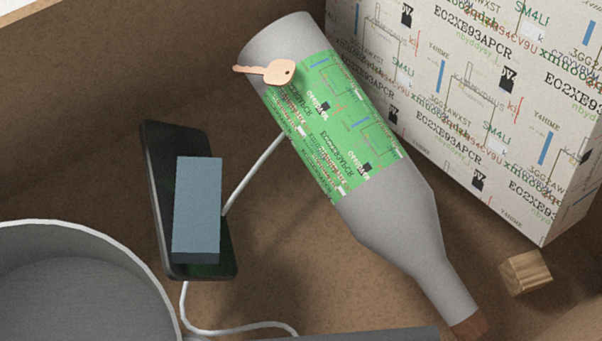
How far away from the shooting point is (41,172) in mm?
613

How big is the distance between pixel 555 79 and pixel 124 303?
37.3 centimetres

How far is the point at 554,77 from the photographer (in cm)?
44.2

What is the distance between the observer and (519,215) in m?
0.532

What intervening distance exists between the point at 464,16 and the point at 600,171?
0.524 ft

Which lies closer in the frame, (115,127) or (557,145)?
(557,145)

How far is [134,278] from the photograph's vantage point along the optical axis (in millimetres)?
539

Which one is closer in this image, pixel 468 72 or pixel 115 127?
pixel 468 72

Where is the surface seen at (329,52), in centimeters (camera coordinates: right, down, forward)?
(2.4, -9.9, 54.0)

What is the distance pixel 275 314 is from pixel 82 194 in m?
0.219

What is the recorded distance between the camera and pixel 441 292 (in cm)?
51.8

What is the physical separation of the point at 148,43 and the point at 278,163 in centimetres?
17.9

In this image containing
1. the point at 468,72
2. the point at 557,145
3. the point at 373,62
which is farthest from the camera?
the point at 373,62

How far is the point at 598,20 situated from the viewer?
1.312 ft

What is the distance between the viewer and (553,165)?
1.566ft

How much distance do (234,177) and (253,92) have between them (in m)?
0.099

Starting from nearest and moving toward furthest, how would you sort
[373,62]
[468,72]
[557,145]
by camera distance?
[557,145]
[468,72]
[373,62]

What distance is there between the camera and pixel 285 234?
621mm

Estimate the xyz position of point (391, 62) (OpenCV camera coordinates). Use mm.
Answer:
(82, -97, 583)

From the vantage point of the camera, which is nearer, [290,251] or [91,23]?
[91,23]

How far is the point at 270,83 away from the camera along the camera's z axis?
20.27 inches

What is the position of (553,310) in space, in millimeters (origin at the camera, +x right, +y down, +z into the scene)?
(238, 132, 609)

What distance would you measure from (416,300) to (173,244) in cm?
24.5
